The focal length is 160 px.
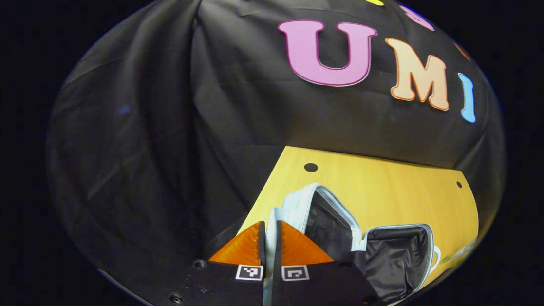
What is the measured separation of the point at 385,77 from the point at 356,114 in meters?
0.191

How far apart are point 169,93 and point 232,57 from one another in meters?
0.293

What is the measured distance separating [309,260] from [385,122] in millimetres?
563

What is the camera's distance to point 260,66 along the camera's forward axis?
1.530ft

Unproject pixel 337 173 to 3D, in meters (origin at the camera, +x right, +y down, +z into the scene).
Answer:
(0.250, 0.085, 0.549)

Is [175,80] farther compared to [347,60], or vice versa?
[175,80]

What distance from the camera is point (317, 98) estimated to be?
484 mm

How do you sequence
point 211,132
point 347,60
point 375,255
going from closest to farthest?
point 375,255
point 347,60
point 211,132

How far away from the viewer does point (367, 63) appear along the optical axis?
333 millimetres

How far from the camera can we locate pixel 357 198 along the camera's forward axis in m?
0.439

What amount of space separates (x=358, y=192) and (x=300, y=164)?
254 mm

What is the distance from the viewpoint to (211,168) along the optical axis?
73.1 centimetres

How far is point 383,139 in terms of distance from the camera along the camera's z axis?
481 mm

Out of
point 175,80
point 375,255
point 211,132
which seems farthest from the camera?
point 211,132

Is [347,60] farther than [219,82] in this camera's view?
No

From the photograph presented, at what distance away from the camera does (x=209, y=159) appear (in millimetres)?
716

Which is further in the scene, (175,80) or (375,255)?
(175,80)

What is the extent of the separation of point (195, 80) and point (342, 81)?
565 mm

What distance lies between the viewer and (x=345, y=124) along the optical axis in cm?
50.9

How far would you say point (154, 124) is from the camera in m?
0.450

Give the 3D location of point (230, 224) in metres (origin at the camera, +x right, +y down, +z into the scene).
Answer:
(-0.252, 0.486, 0.818)

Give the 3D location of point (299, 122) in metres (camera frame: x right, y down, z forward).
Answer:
(0.104, -0.135, 0.578)

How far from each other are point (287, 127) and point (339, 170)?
28.2cm
